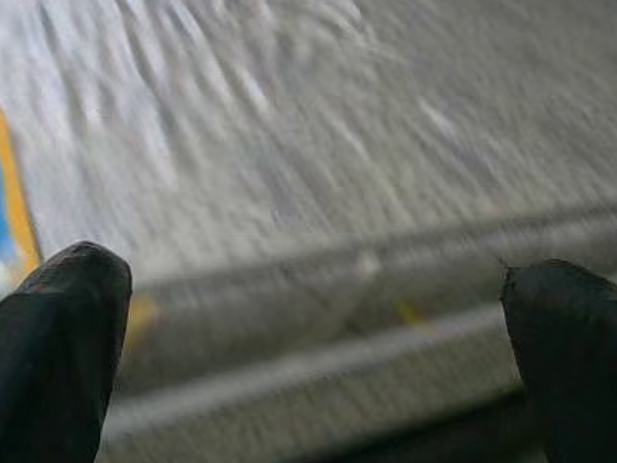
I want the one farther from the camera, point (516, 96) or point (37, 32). Point (516, 96)
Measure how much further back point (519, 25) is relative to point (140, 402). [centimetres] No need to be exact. 46 centimeters
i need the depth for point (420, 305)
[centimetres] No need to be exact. 41 centimeters
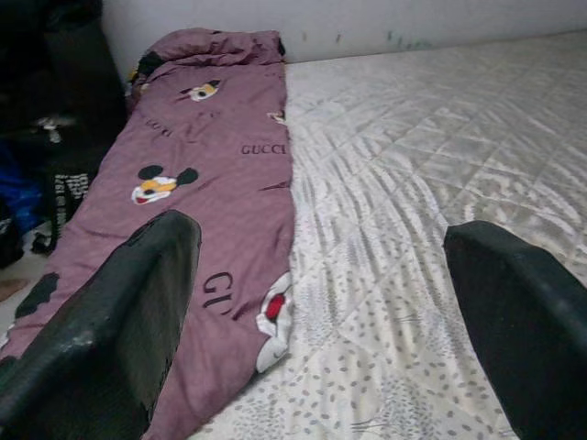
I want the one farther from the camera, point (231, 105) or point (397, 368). Point (231, 105)
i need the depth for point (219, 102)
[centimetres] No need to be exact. 105 centimeters
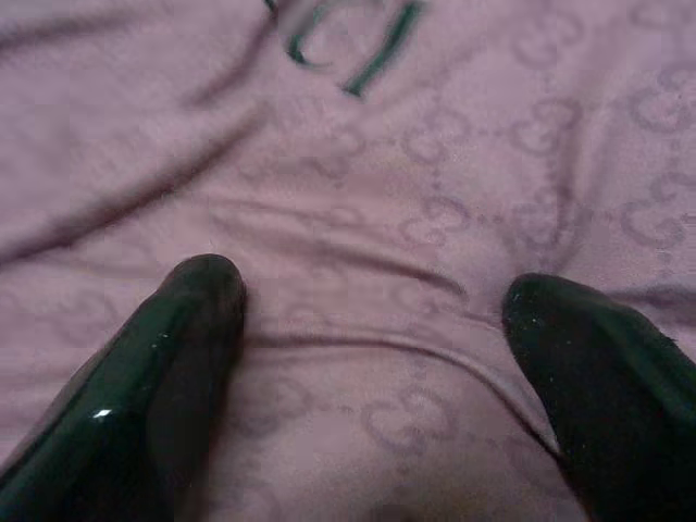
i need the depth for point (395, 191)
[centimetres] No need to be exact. 11 centimeters
